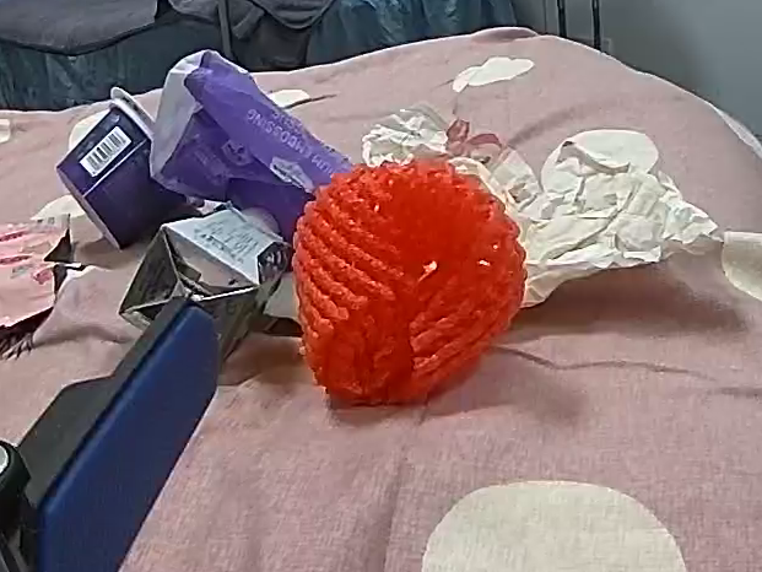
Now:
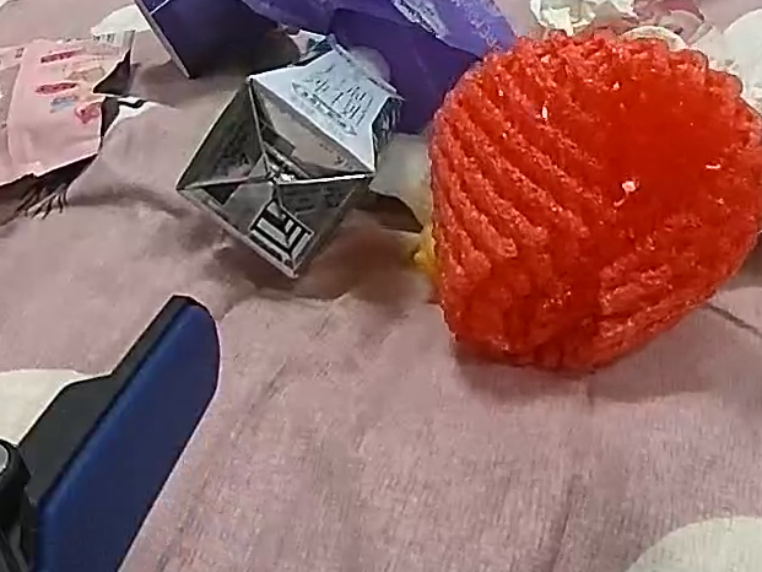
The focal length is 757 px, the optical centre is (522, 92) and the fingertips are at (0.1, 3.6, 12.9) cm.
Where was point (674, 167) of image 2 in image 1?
[446, 244]
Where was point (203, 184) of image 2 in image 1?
[137, 308]
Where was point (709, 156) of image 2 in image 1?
[466, 232]
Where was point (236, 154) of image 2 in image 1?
[158, 284]
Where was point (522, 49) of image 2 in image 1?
[337, 181]
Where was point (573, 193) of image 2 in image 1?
[382, 270]
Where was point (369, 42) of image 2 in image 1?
[258, 203]
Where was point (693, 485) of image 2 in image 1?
[493, 462]
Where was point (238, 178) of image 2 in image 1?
[162, 300]
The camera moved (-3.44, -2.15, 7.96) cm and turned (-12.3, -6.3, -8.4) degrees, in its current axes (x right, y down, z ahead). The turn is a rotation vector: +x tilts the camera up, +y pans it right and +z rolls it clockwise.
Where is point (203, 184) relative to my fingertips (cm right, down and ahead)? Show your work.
In image 1: (137, 308)
Lens distortion: too large to triangulate
Depth by eye ≈ 20.3 cm
Right of the camera ≈ -9.2 cm
Down from the camera ≈ 2.7 cm
Offset = (right, down, depth) - fingertips = (-9.2, 2.7, 20.3) - (0.1, 3.6, 12.9) = (-9.3, -0.9, 7.4) cm
Between the fingers? no
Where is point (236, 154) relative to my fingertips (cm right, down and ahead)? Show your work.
In image 1: (158, 284)
Lens distortion: too large to triangulate
Depth by eye ≈ 20.3 cm
Right of the camera ≈ -8.1 cm
Down from the camera ≈ 1.8 cm
Offset = (right, down, depth) - fingertips = (-8.1, 1.8, 20.3) - (0.1, 3.6, 12.9) = (-8.2, -1.8, 7.4) cm
Between the fingers? no
